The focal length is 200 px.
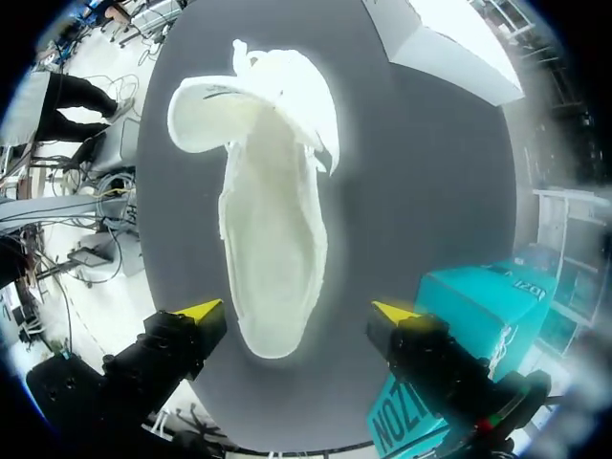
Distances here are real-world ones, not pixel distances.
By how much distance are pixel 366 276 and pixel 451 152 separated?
22.6cm

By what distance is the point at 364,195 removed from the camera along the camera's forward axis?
22.6cm

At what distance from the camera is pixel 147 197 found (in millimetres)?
215

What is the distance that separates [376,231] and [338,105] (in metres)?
0.161

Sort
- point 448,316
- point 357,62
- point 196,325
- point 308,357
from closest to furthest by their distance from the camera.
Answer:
1. point 196,325
2. point 448,316
3. point 357,62
4. point 308,357

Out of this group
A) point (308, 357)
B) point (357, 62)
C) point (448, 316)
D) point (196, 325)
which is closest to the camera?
point (196, 325)

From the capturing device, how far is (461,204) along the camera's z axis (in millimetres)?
233

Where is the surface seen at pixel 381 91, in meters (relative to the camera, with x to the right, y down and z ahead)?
(0.108, -0.185, 0.205)

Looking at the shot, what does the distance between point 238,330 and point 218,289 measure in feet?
0.219

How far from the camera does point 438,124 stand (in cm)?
21.4

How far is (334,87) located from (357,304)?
282mm

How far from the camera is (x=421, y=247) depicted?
0.786ft

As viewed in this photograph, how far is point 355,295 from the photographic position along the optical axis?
9.63 inches

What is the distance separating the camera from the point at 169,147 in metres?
0.206

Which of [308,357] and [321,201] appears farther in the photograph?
[308,357]

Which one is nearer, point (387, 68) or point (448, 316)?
point (448, 316)

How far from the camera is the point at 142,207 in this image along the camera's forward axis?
0.216 meters

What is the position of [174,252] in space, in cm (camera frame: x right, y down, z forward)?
(-16.4, 2.9, 22.7)

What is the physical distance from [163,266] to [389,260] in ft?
0.992

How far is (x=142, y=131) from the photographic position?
0.199 m

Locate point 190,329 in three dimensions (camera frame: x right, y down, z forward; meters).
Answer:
(-0.045, 0.041, 0.067)

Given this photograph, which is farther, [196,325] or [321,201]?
[321,201]

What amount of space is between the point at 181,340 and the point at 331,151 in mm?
221
